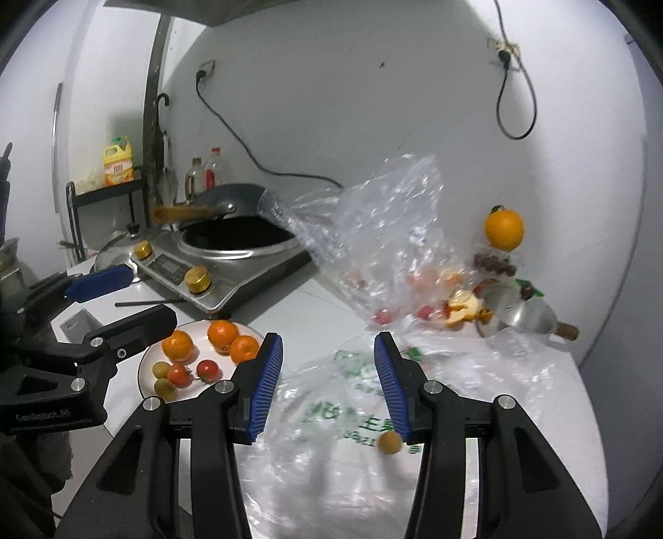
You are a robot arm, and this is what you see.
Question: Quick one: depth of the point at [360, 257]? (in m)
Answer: 0.414

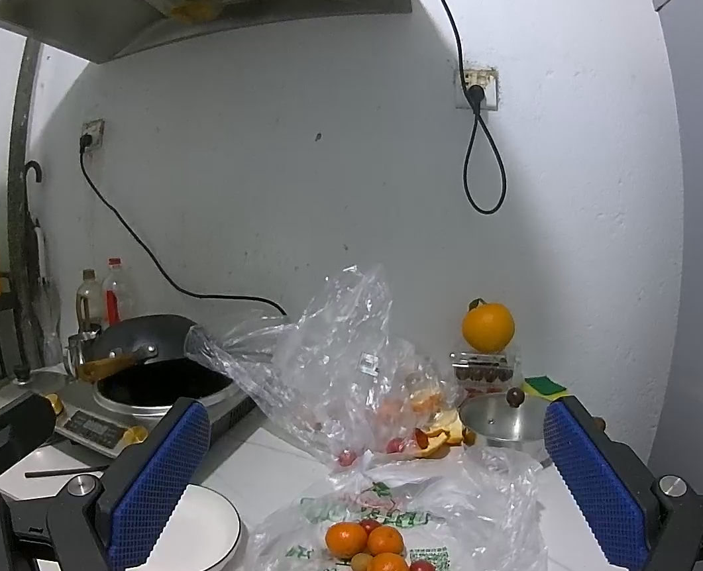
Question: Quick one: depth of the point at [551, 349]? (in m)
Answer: 0.801

